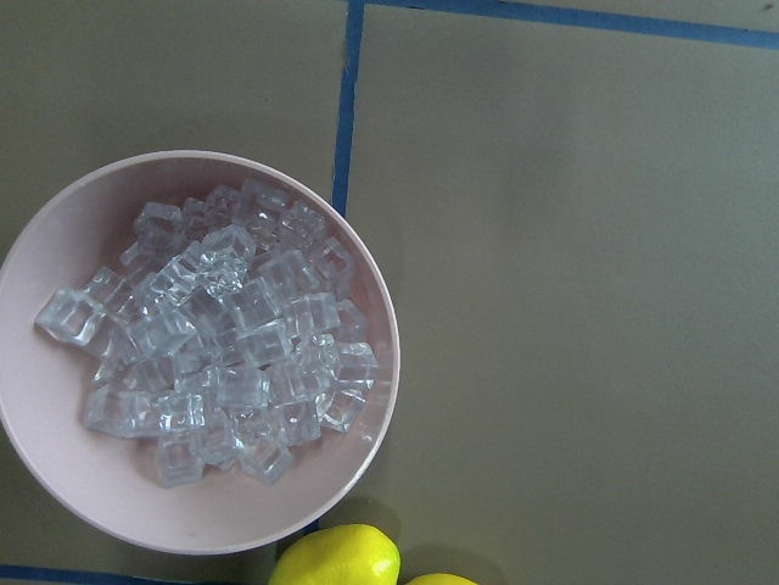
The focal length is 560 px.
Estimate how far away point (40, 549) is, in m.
0.382
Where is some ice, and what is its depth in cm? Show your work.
Pixel: (179, 462)
Opposite edges: (155, 463), (198, 454)
Size in pixels = √((198 - 155)² + (463 - 454)²) = 44 px
True size ≈ 2.7 cm
Distance = focal length × true size / size in pixels = 560 × 2.7 / 44 = 34.4 cm
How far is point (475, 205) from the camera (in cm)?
36.5
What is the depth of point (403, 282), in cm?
36.9
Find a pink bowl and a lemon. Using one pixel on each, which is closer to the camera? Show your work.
Pink bowl: at (99, 474), depth ≈ 30.8 cm
Lemon: at (349, 553), depth ≈ 34.7 cm
Depths: 30.8 < 34.7
Closer to the camera: pink bowl
